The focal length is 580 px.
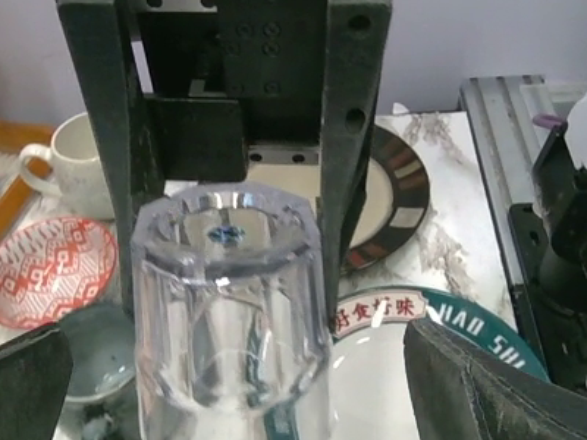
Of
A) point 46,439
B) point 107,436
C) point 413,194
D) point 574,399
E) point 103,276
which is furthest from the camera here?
point 413,194

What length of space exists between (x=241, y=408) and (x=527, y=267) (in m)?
0.386

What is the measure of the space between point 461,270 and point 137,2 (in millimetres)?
385

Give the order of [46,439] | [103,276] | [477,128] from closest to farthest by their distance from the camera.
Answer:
[46,439]
[103,276]
[477,128]

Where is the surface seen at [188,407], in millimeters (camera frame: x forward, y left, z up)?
(179, 34, -60)

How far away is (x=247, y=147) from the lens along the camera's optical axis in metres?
0.253

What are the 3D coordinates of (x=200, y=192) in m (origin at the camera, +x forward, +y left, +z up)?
(0.215, 0.035, 0.010)

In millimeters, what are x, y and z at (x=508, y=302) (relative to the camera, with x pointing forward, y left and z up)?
(484, -179, -69)

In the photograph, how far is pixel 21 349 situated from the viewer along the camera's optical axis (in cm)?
11.6

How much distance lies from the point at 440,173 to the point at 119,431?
398mm

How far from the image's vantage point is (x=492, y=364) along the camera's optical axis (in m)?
0.108

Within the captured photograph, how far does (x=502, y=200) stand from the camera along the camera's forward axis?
56.4cm

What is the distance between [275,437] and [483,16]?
1.869 ft

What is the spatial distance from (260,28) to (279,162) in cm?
6.6

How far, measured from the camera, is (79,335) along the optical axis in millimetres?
411

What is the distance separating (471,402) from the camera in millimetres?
104

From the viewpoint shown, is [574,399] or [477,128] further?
[477,128]

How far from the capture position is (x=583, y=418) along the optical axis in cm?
8.2

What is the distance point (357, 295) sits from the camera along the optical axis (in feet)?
1.525

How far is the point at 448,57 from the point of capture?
67.0cm

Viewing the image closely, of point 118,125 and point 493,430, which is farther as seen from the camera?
point 118,125

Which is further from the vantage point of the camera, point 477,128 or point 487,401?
point 477,128

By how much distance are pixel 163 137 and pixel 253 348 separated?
11.0 cm
